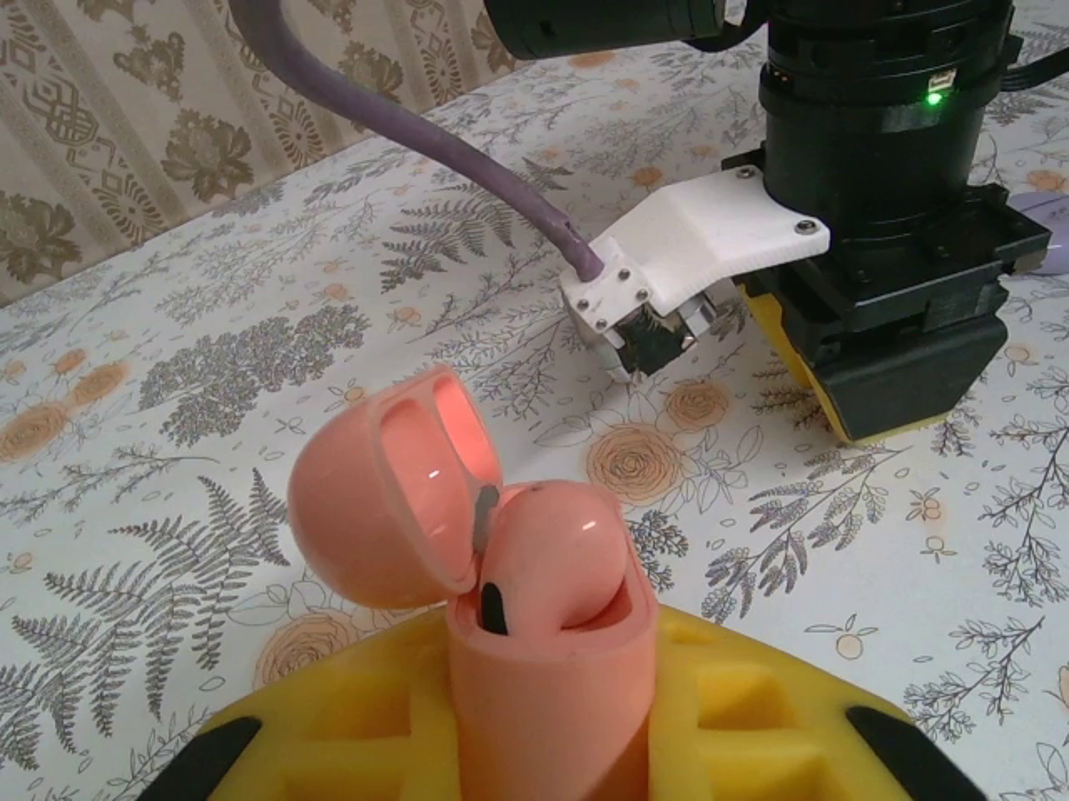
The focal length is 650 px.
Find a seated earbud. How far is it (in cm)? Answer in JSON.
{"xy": [555, 563], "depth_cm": 6.3}
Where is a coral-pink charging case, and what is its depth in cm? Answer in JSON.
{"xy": [388, 483], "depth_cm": 5.8}
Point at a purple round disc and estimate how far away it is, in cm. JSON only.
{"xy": [1038, 201], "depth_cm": 31.2}
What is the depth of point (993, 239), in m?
0.176
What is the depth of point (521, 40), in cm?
17.8
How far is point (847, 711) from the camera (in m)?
0.061
